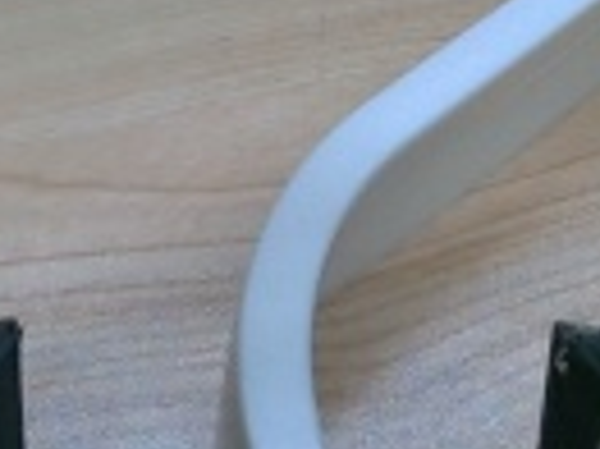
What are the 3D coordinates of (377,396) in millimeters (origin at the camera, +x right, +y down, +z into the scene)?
(9, 20, 116)

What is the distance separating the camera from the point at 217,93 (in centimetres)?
14.2

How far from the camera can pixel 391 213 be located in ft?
0.389

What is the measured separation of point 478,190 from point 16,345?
7.0 centimetres

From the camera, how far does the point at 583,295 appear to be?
12.8 centimetres

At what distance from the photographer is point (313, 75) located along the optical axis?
5.75 inches

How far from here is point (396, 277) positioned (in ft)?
0.415

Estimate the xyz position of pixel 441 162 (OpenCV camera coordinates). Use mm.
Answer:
(16, -7, 119)

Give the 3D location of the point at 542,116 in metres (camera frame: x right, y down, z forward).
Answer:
(0.031, -0.014, 0.138)

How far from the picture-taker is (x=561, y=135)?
0.470ft

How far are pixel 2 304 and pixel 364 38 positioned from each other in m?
0.067

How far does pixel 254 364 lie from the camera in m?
0.084

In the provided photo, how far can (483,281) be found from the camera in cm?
12.7

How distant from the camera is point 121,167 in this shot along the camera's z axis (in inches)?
5.23
